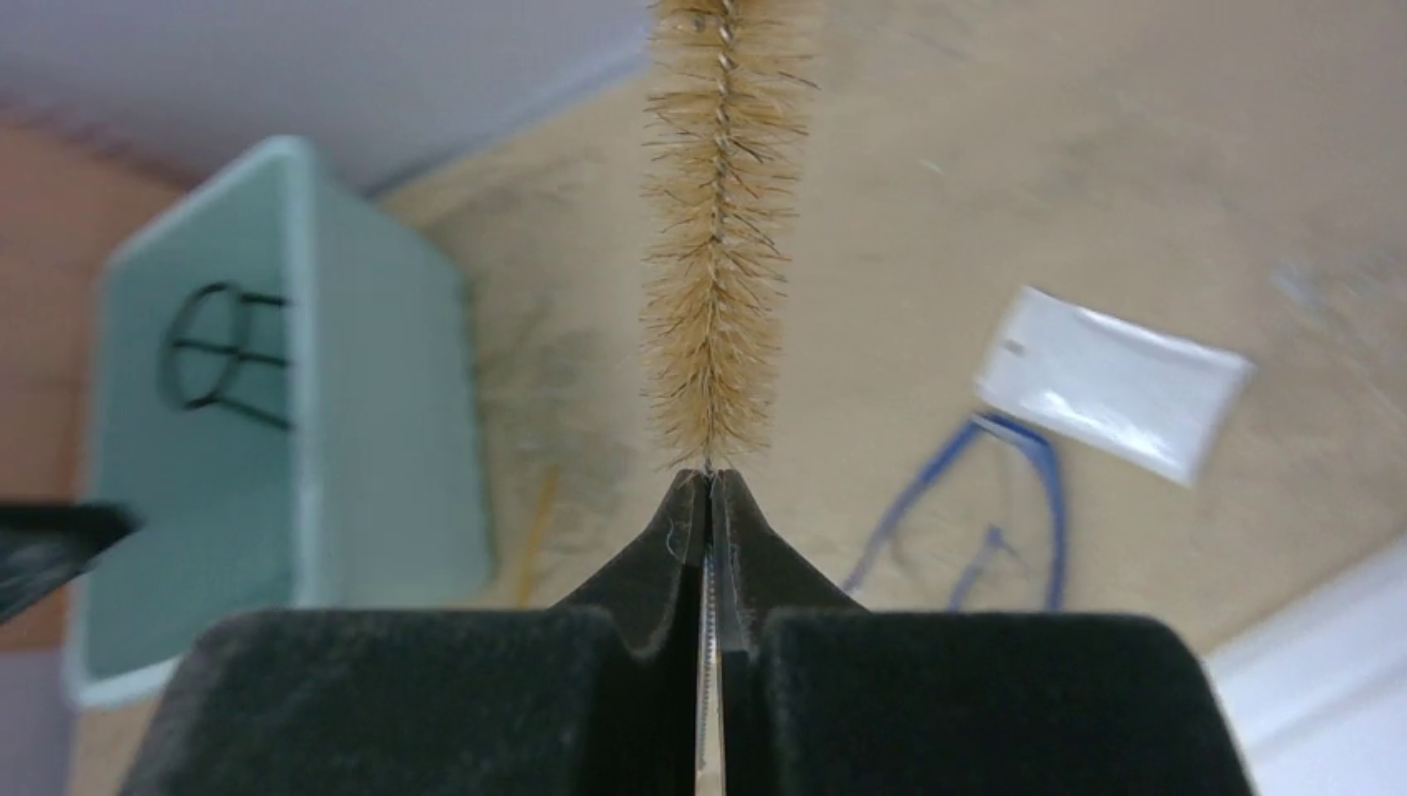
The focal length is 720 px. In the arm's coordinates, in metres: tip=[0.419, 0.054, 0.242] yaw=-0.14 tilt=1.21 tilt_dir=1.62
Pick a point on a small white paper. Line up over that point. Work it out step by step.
Small white paper: pixel (1120, 385)
Going straight down, the gripper lands at: (930, 552)
Offset right in the image ≈ 0.090 m
Offset up in the image ≈ 0.070 m
Image right, in the arm's axes = (cos(yaw), sin(yaw)) = (cos(-0.14), sin(-0.14)) = (0.990, -0.140)
Image up, in the arm's axes = (-sin(yaw), cos(yaw)) = (0.140, 0.990)
Move = offset right * image right + offset up * image up = 0.090 * (0.990, -0.140) + 0.070 * (0.140, 0.990) = (0.099, 0.057) m
New position = tip + move = (0.419, 0.054) + (0.099, 0.057) = (0.518, 0.111) m
Distance to move = sqrt(0.099^2 + 0.057^2) = 0.114 m
Lined up already (within 0.02 m)? 0.114 >= 0.02, so no
